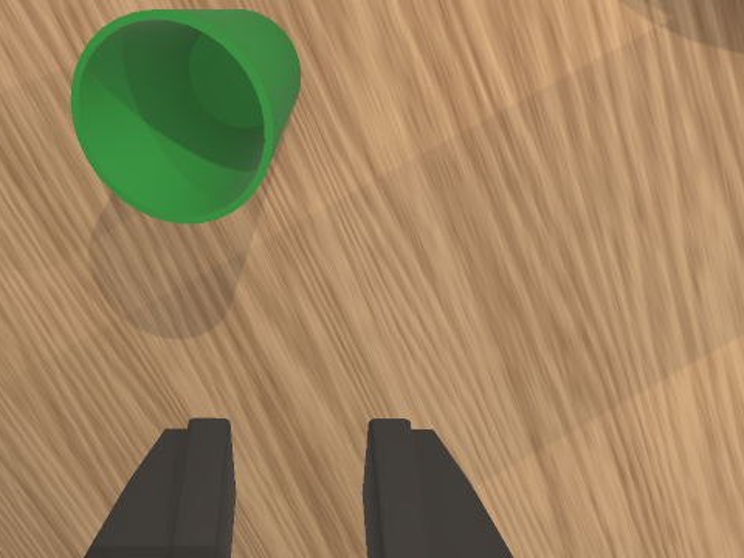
whats the distance to the cup @ (185, 107) from the gripper fingers
No need to be exact. Tell me briefly.
=> approx 9in
Depth estimate for the surface at (727, 124), please. No need to be exact. Tell me briefly.
=> 11in, roughly.
Compared with the jaws, is the surface at (727, 124) on the left or the right? Tell me briefly.
=> Confirmed: right.
Is the surface at (216, 264) less than 6in away from the gripper tips or not?
=> no
